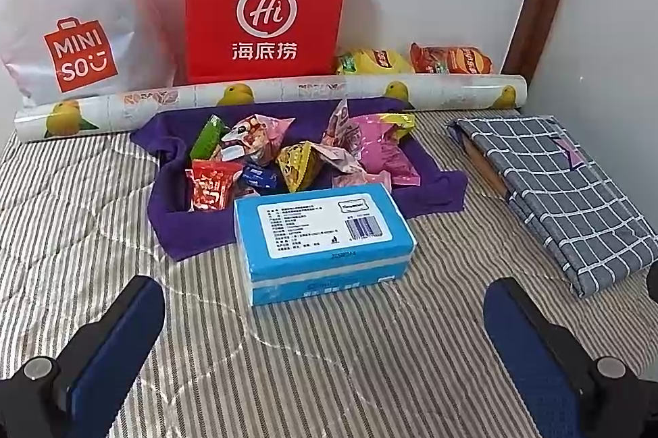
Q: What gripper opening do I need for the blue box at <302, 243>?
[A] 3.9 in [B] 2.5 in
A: [A]
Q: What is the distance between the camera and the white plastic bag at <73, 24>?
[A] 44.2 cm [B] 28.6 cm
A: [A]
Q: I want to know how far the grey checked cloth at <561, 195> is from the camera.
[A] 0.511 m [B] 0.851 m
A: [A]
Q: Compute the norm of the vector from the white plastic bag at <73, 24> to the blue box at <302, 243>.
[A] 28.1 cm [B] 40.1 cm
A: [B]
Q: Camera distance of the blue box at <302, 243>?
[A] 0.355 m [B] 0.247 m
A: [A]
